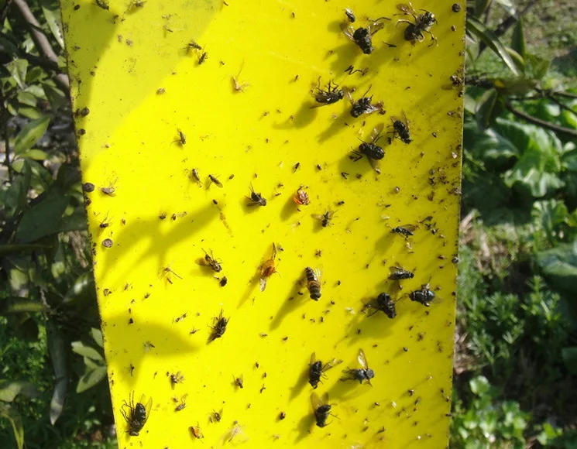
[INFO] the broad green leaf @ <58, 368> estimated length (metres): 0.060
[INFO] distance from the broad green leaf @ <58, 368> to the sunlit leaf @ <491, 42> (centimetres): 33.5
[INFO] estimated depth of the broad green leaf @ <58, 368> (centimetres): 54.4
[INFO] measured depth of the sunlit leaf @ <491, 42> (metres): 0.590
